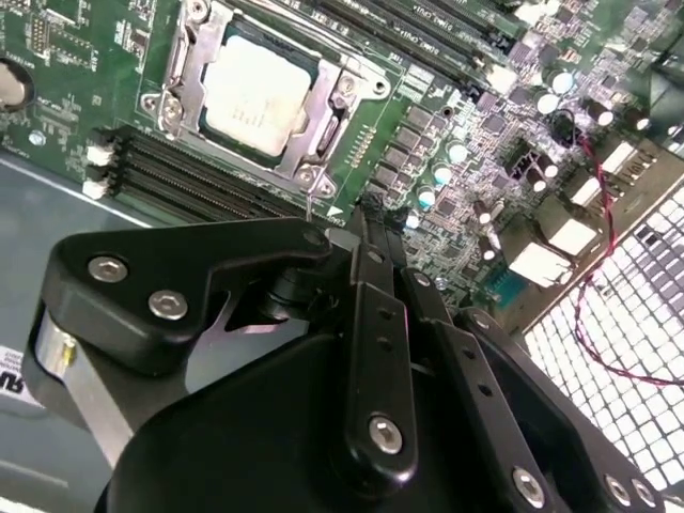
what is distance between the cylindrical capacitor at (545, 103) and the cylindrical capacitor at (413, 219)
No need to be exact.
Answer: 3 in
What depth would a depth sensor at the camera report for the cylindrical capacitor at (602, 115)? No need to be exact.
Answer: 7 in
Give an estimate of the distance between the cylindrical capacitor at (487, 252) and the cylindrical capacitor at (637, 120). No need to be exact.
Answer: 3 in
